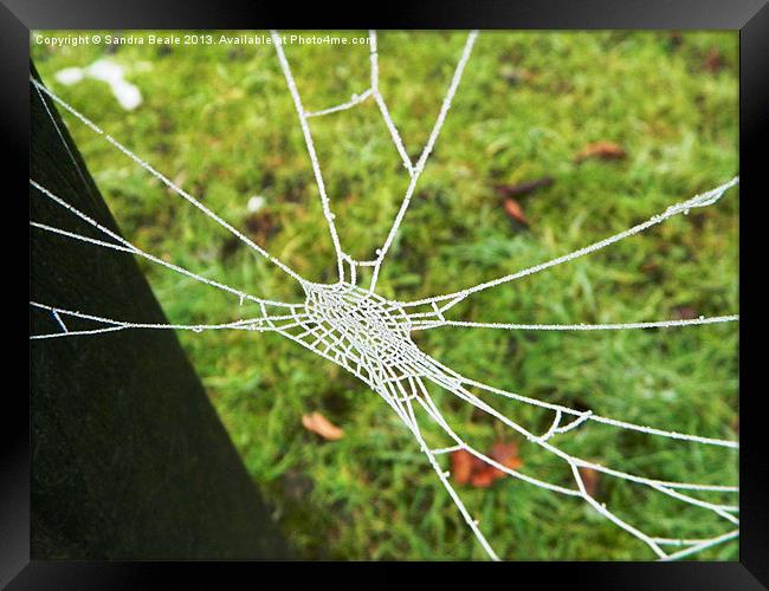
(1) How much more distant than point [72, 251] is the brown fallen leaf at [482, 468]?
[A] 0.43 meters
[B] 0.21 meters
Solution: [A]
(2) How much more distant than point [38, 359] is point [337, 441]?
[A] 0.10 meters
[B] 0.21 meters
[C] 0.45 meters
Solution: [C]
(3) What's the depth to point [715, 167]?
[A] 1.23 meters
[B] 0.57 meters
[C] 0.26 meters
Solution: [A]
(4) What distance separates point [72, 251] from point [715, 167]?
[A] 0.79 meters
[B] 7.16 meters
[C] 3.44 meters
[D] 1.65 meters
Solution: [A]
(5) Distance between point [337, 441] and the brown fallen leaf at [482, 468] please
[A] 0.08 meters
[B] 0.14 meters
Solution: [B]
